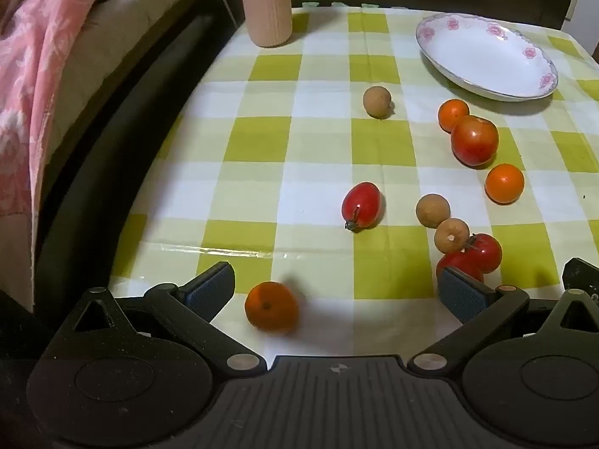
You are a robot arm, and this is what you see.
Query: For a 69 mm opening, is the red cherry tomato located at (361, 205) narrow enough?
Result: Yes
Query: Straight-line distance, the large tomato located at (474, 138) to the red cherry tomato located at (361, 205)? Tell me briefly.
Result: Looks like 113 mm.
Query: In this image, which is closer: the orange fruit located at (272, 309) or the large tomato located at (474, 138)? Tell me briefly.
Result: I'd say the orange fruit.
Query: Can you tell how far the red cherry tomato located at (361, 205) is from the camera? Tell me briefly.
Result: Roughly 217 mm from the viewpoint.
